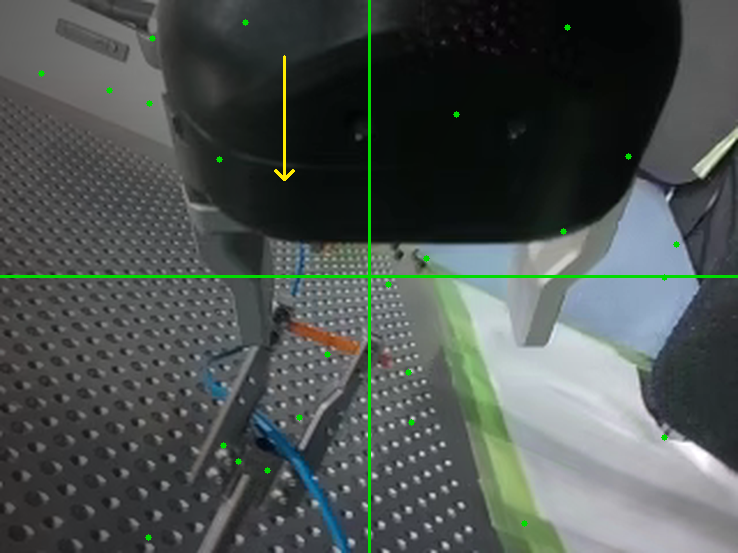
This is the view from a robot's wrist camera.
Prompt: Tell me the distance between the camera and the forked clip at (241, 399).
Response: It's 185 millimetres away.

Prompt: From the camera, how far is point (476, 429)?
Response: Roughly 529 millimetres from the viewpoint.

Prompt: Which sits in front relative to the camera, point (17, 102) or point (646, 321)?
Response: Point (17, 102), by the look of it.

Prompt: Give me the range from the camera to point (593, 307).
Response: It's about 979 millimetres away.

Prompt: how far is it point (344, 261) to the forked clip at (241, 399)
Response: It comes to 540 millimetres.

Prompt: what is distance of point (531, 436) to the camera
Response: Somewhere near 569 millimetres.

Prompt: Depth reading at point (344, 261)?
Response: Looks like 722 millimetres.

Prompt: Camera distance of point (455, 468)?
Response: I'd estimate 468 millimetres.

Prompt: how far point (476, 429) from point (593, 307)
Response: 510 millimetres

